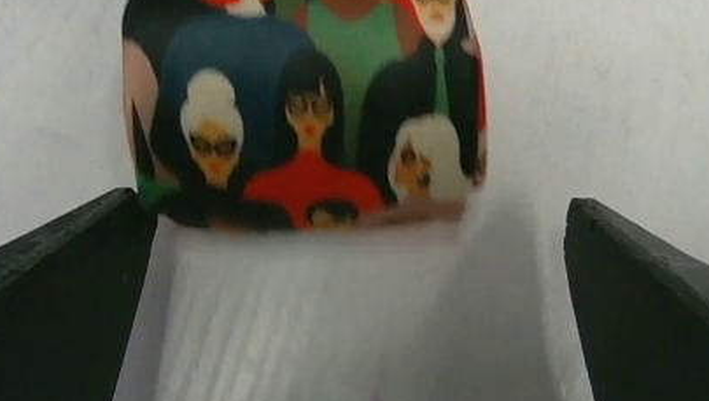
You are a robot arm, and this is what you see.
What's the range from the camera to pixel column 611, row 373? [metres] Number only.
0.12
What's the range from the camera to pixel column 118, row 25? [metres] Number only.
0.18
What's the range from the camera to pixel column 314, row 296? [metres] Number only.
0.17
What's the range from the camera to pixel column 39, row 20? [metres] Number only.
0.18
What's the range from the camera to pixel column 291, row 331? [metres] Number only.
0.16
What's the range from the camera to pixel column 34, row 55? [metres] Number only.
0.18
